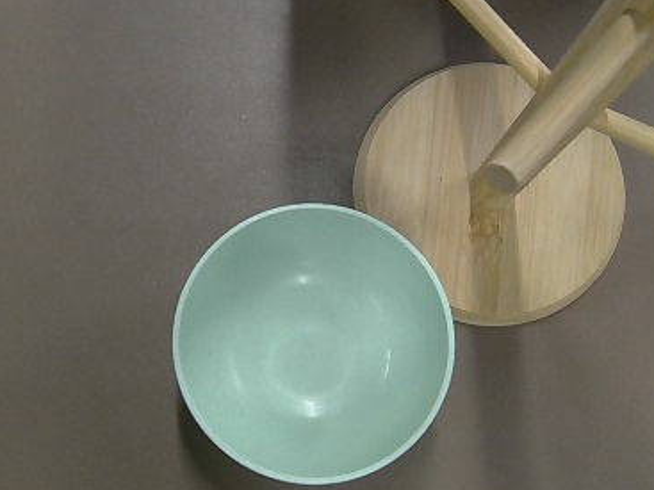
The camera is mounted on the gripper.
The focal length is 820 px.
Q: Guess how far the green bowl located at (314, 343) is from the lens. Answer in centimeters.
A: Relative to the camera, the green bowl located at (314, 343) sits at a depth of 43.9 cm.
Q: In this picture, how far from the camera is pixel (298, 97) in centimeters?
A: Pixel (298, 97) lies at roughly 48.2 cm from the camera.
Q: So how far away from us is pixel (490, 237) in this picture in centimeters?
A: The distance between the lens and pixel (490, 237) is 45.9 cm.
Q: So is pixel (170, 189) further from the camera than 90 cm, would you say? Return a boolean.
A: False
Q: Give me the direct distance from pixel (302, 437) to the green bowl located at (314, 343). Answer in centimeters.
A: Pixel (302, 437) and the green bowl located at (314, 343) are 5.1 cm apart.
